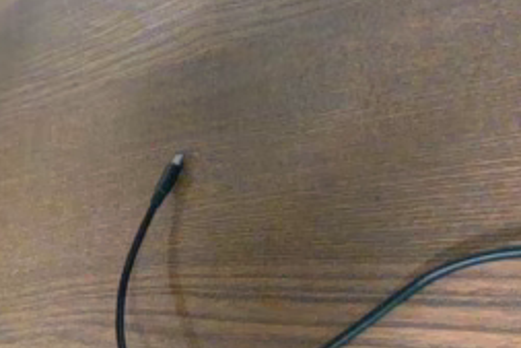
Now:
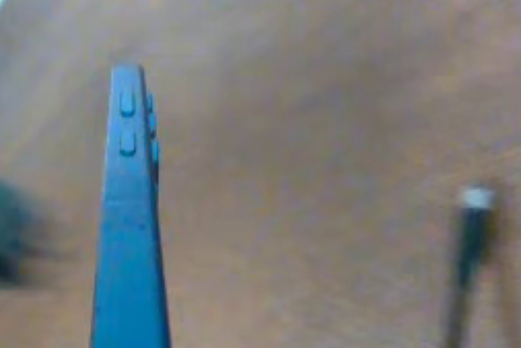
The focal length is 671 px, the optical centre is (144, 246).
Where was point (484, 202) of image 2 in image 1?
[182, 162]
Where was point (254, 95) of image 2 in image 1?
[88, 67]
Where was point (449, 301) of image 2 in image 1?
[150, 213]
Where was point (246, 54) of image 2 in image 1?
[92, 38]
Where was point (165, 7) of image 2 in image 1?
out of view
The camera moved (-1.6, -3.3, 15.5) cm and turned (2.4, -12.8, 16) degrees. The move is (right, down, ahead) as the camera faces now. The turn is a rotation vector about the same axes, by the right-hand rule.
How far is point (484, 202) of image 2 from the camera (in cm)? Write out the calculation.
Same point in image 1: (182, 162)
Lens distortion: small
Corrected for the turn = (182, 162) rotated by (-2.4, 12.8, -16) degrees = (312, 159)
Disparity in x = 312 − 484 = -172 px
Pixels from centre = 312 − 144 = 168 px
Depth = (focal length × move right − pixels from centre × move ahead) ÷ disparity = (671 × (-1.6) − 168 × 15.5) ÷ (-172) = (-1073.6 − 2604) ÷ (-172) = -3677.6 ÷ (-172) = 21.4 cm
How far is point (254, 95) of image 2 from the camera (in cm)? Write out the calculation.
Same point in image 1: (88, 67)
Lens distortion: small
Corrected for the turn = (88, 67) rotated by (-2.4, 12.8, -16) degrees = (193, 98)
Disparity in x = 193 − 254 = -61 px
Pixels from centre = 193 − 144 = 49 px
Depth = (focal length × move right − pixels from centre × move ahead) ÷ disparity = (671 × (-1.6) − 49 × 15.5) ÷ (-61) = (-1073.6 − 759.5) ÷ (-61) = -1833.1 ÷ (-61) = 30.1 cm
